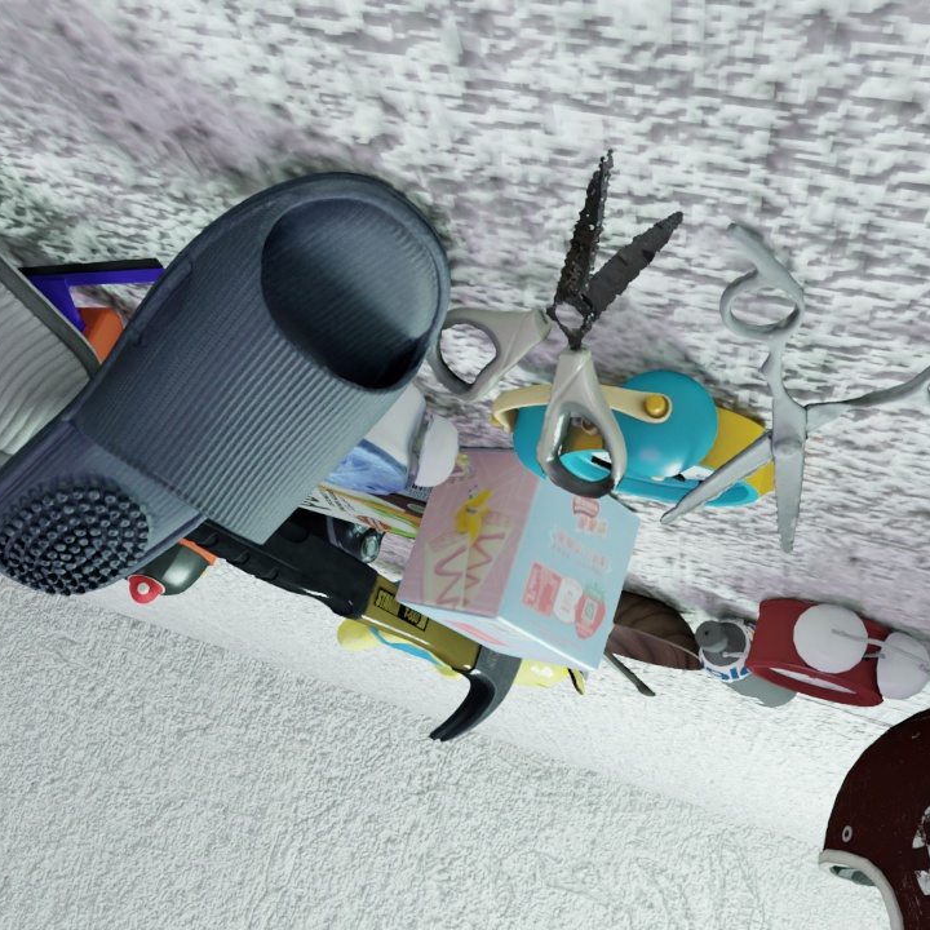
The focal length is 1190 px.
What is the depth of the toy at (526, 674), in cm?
101.6
